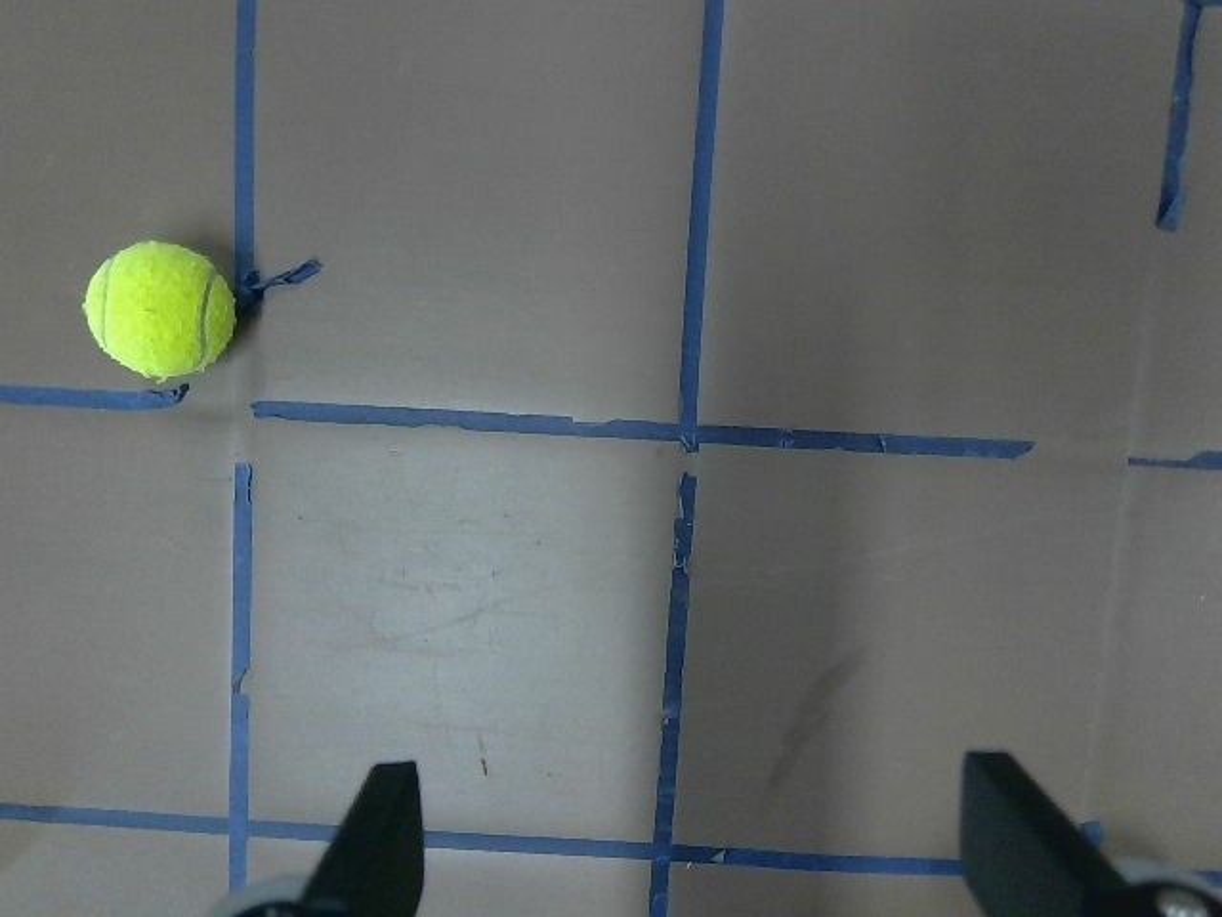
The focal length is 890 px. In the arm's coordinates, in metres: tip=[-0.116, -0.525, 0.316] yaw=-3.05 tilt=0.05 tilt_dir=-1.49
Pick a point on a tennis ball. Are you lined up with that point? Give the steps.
Tennis ball: at (159, 304)
Going straight down, the gripper lands at: (644, 531)
Error right in the picture ≈ -0.224 m
Error up in the picture ≈ 0.120 m
Picture right, in the arm's axes = (cos(yaw), sin(yaw)) = (cos(-3.05), sin(-3.05)) = (-0.996, -0.091)
Picture up, in the arm's axes = (-sin(yaw), cos(yaw)) = (0.091, -0.996)
Move = error right × picture right + error up × picture up = -0.224 × (-0.996, -0.091) + 0.120 × (0.091, -0.996) = (0.234, -0.099) m
New position = tip + move = (-0.116, -0.525) + (0.234, -0.099) = (0.118, -0.624) m
Length of the move = √(0.234² + (-0.099)²) = 0.254 m
Lined up (within 0.02 m)? 0.254 ≥ 0.02, so no
